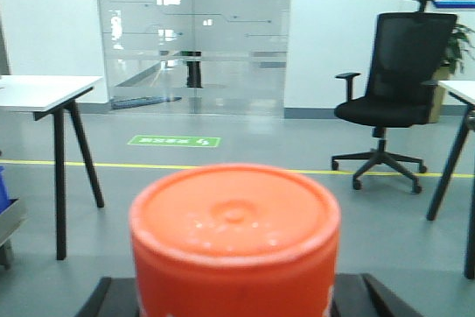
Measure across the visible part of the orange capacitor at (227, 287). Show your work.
Physical size: about 3.8 cm
Endpoints: (137, 287), (333, 287)
Size in the image = 333 - 137 = 196 px
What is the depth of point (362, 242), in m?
2.120
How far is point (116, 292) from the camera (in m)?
0.097
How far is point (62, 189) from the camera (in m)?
1.960
